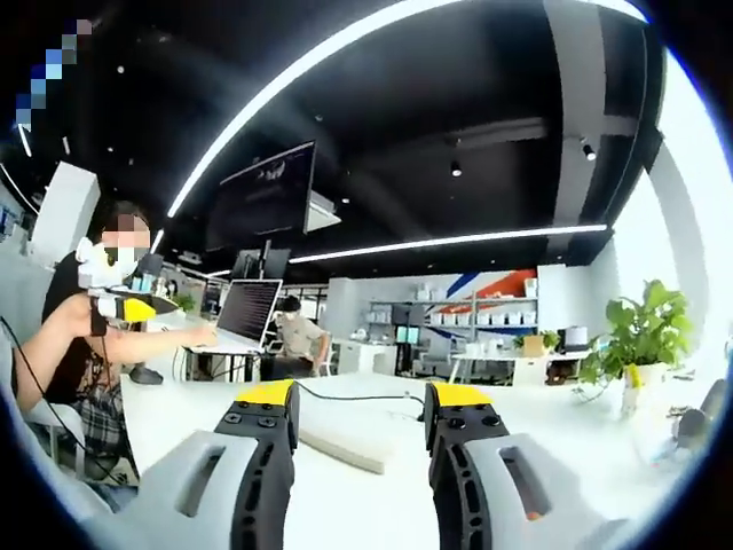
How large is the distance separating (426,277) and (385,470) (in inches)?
210.24

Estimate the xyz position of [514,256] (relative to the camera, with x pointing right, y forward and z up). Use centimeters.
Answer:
(313.6, 430.5, 37.7)

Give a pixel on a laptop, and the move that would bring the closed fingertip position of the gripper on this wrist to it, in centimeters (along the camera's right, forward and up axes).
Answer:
(246, 312), offset (-43.3, 67.1, -8.2)

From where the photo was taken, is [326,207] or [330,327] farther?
[330,327]

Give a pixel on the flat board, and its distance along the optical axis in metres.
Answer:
(345,441), 0.386 metres

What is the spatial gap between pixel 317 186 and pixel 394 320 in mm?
2498

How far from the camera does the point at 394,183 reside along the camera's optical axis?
3.166 metres

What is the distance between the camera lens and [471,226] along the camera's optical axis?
12.313 ft

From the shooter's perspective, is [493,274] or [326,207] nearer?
[326,207]

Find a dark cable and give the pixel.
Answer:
[354,399]

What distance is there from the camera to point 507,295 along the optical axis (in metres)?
4.313

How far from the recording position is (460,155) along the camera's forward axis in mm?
2436

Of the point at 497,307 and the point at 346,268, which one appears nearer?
the point at 497,307

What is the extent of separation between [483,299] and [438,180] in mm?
2781

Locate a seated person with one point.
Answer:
(86, 331)

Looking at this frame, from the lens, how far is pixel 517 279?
4.334m

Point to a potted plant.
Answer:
(643, 337)

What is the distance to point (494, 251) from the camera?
14.224ft

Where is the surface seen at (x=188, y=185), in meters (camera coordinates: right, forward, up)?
(-2.511, 2.633, 1.281)

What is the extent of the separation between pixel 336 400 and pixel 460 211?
136.72 inches

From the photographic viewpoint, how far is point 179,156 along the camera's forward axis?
2.393 meters

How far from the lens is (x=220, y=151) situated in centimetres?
214.2
